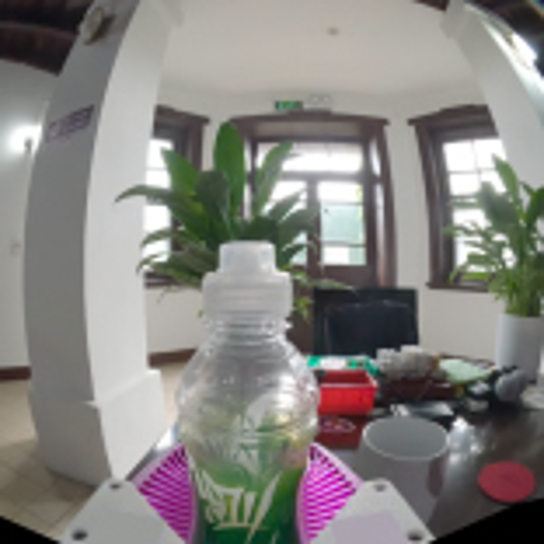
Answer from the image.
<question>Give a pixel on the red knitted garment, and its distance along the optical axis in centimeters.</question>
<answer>Not in the image.</answer>
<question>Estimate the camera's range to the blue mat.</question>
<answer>Can't see any blue mat.</answer>
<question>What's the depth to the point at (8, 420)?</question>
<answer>131.6 centimeters.</answer>
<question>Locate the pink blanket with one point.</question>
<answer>No pink blanket in this image.</answer>
